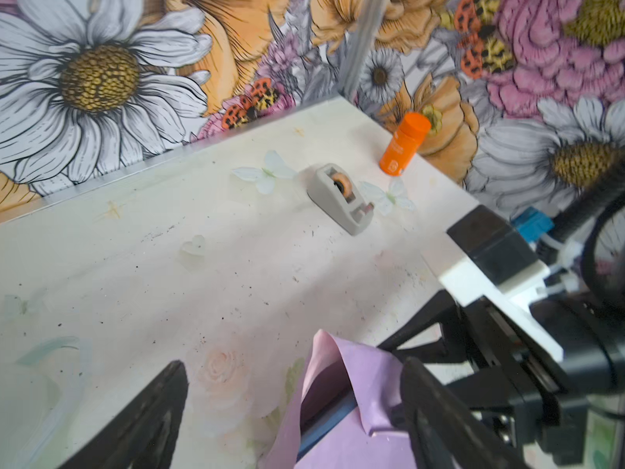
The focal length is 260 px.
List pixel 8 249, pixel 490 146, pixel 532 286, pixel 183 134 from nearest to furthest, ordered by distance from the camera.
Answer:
pixel 532 286 < pixel 8 249 < pixel 183 134 < pixel 490 146

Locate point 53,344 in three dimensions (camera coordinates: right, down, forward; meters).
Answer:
(-0.288, 0.114, 0.277)

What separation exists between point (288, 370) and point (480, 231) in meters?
0.260

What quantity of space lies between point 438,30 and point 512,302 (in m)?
0.600

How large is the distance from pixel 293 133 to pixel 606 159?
55.5 cm

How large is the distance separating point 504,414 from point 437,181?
0.497m

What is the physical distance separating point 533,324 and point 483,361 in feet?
0.200

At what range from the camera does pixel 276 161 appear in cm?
51.1

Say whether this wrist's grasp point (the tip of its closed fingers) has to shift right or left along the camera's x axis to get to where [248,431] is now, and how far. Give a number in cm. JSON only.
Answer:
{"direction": "left", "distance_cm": 6.2}

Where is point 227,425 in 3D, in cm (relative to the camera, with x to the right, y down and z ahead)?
(-9.0, 18.8, 27.9)

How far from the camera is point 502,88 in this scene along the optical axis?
526 mm

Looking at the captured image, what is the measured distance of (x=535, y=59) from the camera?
1.568 feet

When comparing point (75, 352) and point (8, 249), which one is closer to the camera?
point (75, 352)

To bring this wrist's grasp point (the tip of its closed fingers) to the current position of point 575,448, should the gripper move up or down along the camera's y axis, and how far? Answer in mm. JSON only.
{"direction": "down", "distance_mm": 66}

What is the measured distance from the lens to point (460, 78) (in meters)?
0.565

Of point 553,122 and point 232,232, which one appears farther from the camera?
point 553,122

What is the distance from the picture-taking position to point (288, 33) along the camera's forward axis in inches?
19.89

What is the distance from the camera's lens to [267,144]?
0.533 m

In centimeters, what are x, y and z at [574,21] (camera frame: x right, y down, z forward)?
(40.8, -31.1, 42.9)

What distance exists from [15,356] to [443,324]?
429 millimetres

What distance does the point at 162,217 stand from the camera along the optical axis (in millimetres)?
390

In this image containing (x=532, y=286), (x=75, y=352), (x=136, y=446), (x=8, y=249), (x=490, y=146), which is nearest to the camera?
(x=136, y=446)

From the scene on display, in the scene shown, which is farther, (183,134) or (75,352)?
(183,134)

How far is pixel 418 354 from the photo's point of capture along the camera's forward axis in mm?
242

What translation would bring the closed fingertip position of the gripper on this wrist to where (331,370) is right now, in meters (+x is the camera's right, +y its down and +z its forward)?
(0.020, 0.042, 0.096)

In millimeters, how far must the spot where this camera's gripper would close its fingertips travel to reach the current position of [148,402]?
45

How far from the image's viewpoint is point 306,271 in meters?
0.398
